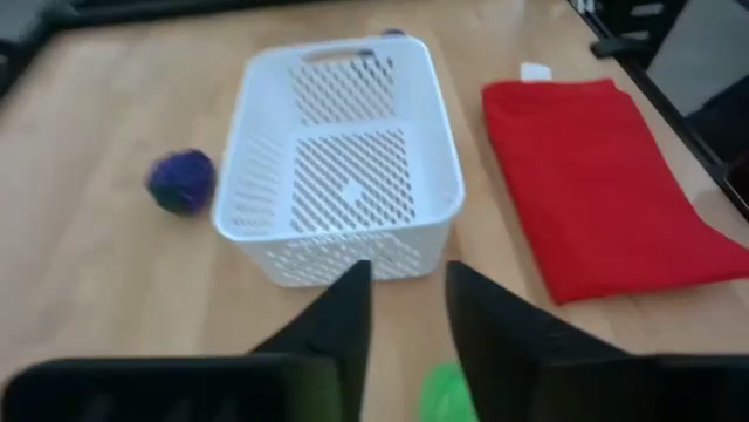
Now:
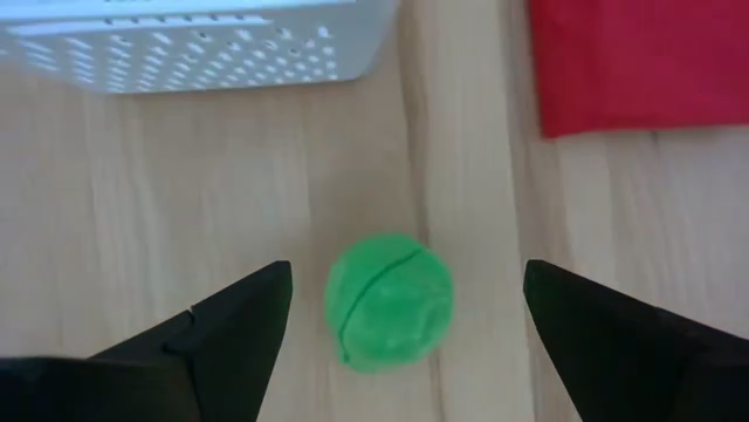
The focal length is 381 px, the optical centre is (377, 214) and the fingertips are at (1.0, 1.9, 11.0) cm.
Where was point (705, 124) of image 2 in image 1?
[659, 288]
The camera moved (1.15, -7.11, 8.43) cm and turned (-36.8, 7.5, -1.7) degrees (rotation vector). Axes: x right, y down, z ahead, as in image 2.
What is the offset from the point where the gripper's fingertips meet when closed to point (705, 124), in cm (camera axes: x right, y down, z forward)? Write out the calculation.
Match in image 1: (659, 288)
Lens distortion: small
Without the rotation = (659, 288) rotated by (36.8, -7.5, 1.7) degrees = (607, 42)
Parallax in x = 607 − 705 = -98 px
Pixels from centre = 607 − 377 = 230 px
Depth = (focal length × move right − pixels from centre × move ahead) ÷ parallax = (381 × 1.15 − 230 × 8.43) ÷ (-98) = (438.15 − 1938.9) ÷ (-98) = -1500.75 ÷ (-98) = 15.3 cm
Right of the camera ≈ 13.4 cm
Down from the camera ≈ -3.7 cm
From the fingertips = (right, down, depth) − fingertips = (13.4, -3.7, 15.3) − (1.0, 1.9, 11.0) = (12.4, -5.6, 4.3) cm
Is that point where the fingertips would close? no
